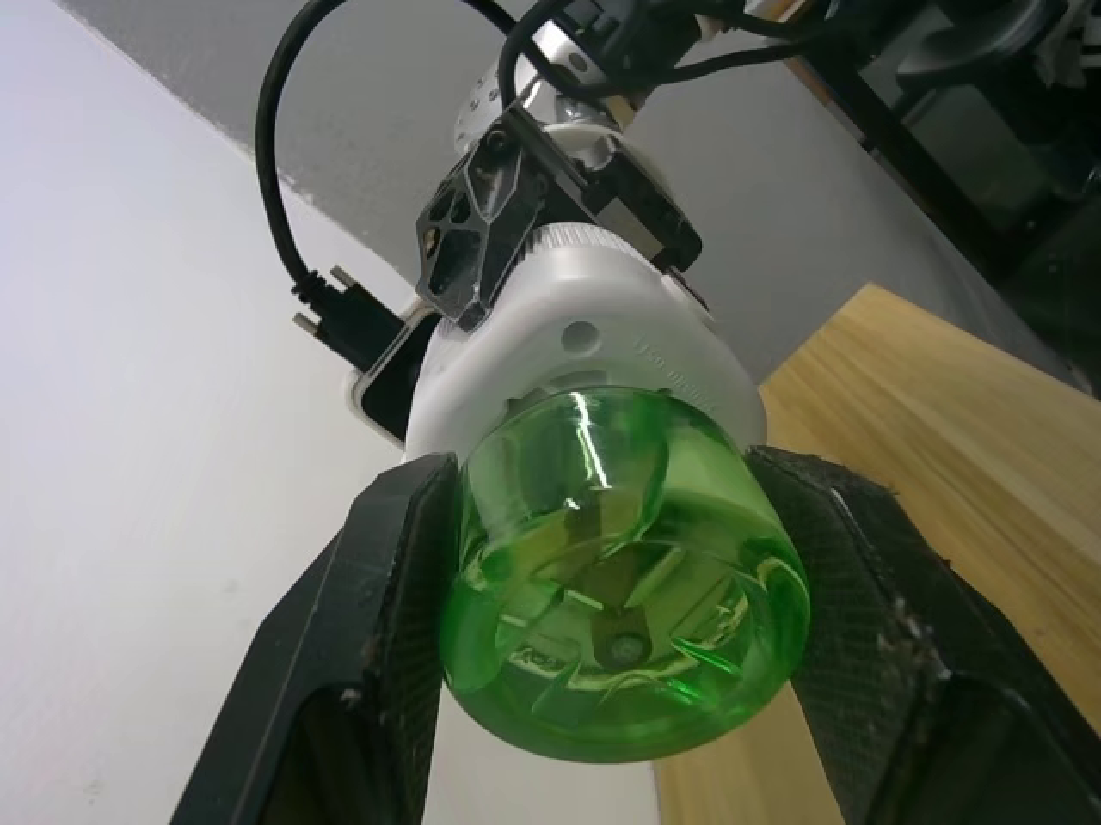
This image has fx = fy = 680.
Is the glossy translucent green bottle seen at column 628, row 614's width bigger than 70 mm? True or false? false
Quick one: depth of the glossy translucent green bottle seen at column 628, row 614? 3.0 in
